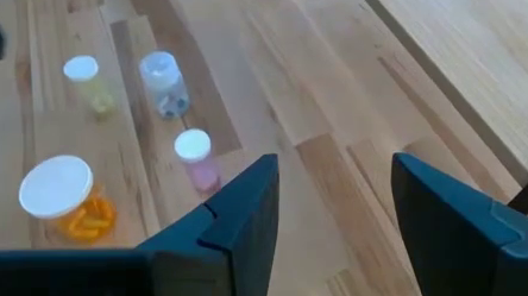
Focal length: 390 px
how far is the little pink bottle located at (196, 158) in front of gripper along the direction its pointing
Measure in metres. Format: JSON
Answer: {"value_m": 0.160}
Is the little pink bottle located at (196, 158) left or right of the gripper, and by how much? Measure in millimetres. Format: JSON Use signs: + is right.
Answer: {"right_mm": -91}
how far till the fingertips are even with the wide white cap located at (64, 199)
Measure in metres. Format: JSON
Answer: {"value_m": 0.122}
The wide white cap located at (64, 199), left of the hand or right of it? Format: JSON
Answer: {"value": "left"}
